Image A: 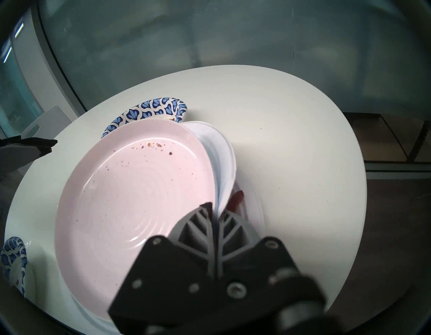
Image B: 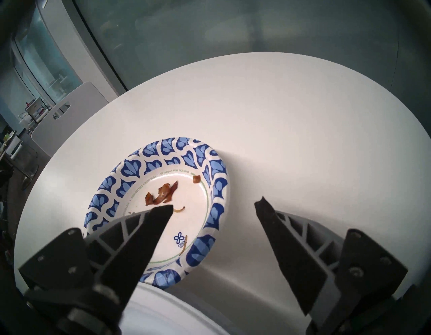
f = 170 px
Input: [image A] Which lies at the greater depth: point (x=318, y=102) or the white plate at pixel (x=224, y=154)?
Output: point (x=318, y=102)
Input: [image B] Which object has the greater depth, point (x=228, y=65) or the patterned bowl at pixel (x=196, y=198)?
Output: point (x=228, y=65)
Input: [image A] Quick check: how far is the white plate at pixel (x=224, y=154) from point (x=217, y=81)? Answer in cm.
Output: 42.3
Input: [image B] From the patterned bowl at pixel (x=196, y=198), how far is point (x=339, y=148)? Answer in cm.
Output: 18.9
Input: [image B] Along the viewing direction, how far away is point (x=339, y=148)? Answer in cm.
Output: 18.6
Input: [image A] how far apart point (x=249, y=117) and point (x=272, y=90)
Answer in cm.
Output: 12.1
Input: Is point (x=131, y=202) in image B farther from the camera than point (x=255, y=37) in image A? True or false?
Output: False
